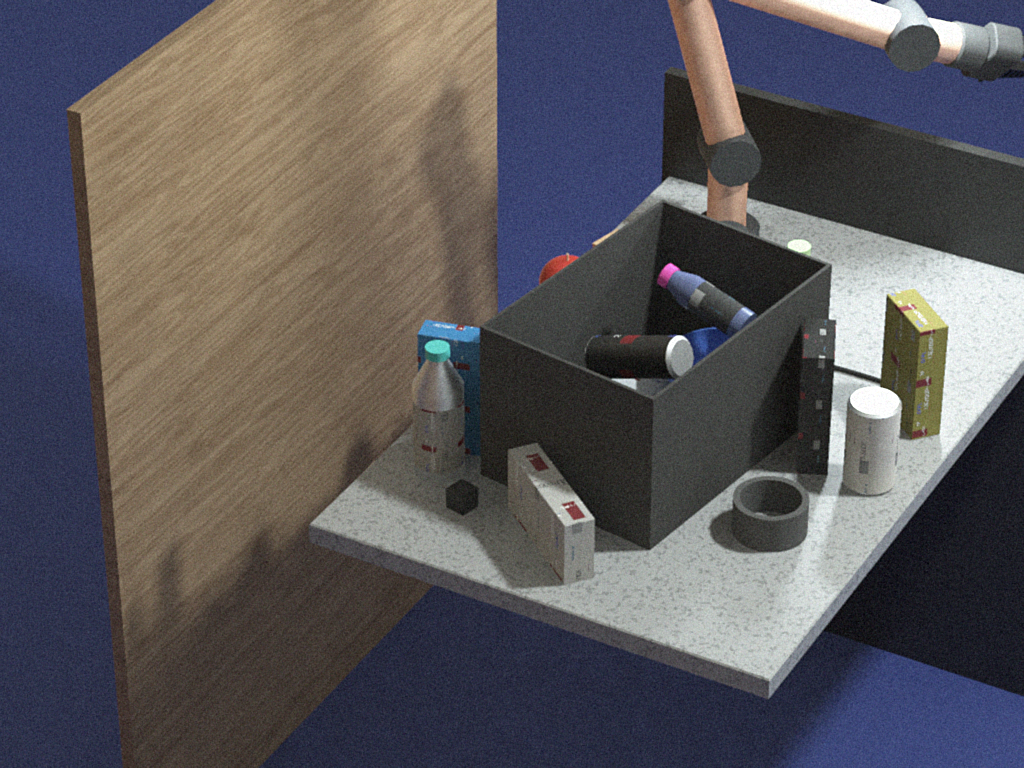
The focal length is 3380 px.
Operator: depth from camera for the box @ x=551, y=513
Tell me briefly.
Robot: The camera depth at the box @ x=551, y=513 is 4.01 m.
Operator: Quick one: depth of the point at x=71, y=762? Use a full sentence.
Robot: Along the camera's viewing axis, the point at x=71, y=762 is 4.86 m out.
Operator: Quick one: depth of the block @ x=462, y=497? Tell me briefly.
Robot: The depth of the block @ x=462, y=497 is 4.13 m.
